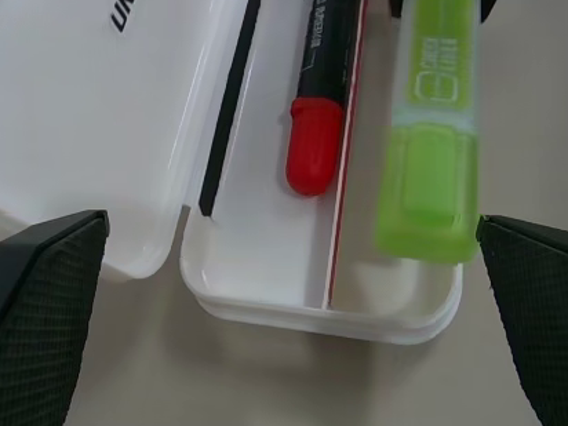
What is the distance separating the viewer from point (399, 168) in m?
0.162

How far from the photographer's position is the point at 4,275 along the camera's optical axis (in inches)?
2.69

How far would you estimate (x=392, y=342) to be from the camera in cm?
15.7

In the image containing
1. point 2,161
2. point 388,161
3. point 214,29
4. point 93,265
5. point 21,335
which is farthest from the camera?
point 214,29

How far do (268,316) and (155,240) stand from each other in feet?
0.144

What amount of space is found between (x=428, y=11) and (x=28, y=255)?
15.6 cm

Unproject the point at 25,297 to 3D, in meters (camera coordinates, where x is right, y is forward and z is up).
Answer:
(-0.032, 0.066, -0.010)

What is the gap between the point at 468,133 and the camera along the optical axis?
15.6cm

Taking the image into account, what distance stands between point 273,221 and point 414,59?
0.071 m

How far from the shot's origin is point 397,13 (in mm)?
198

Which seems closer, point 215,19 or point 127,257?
point 127,257

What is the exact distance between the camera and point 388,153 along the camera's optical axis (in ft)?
0.559

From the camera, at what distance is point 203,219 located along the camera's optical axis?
7.43 inches

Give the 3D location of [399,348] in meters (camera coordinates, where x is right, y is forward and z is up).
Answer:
(0.032, 0.156, -0.038)

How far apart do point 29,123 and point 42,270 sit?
85 millimetres

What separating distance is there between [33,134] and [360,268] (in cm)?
10.4

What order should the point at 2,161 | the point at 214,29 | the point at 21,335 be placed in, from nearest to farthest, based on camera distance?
the point at 21,335, the point at 2,161, the point at 214,29

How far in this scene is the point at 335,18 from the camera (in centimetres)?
21.4

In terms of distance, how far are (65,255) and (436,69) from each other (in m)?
0.132

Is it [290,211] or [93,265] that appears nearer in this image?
[93,265]

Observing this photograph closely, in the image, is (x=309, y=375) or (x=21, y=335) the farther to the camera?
(x=309, y=375)

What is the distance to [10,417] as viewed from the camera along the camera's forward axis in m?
0.063

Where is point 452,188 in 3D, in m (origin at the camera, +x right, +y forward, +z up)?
(0.046, 0.150, 0.007)
